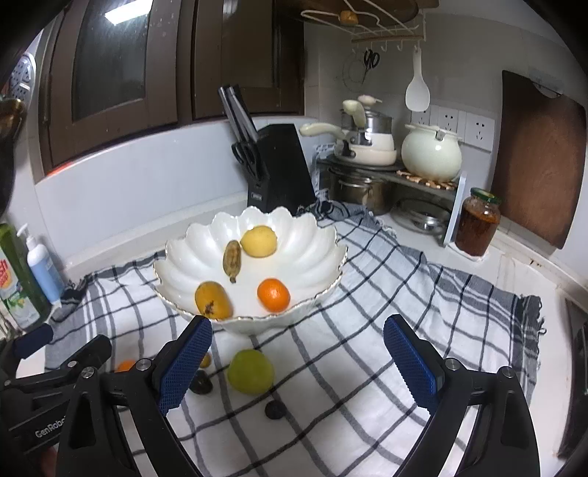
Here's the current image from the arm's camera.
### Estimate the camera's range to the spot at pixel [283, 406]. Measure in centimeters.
18.7 centimeters

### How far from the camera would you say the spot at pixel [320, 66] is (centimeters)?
51.4 centimeters

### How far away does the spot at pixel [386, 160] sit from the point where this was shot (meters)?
0.512 meters

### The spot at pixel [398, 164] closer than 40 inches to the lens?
Yes

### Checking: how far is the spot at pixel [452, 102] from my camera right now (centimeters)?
40.4 centimeters

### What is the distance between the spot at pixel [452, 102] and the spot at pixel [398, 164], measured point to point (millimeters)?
259 millimeters

